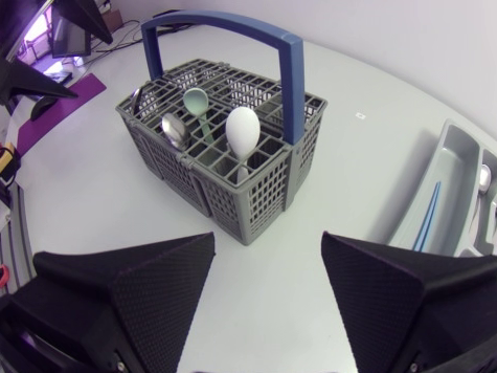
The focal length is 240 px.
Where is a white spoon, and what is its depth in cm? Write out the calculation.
Pixel: (242, 132)
Opposite edges: (229, 145), (255, 145)
Size in the image = 255 - 229 = 26 px
Physical size: about 2.1 cm
Depth = focal length * physical size / size in the image = 240 * 2.1 / 26 = 19.4 cm
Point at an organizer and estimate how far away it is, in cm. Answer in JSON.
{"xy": [456, 141], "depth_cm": 34.7}
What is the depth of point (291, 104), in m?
0.171
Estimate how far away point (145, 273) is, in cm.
5.6
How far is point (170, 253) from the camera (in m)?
0.070
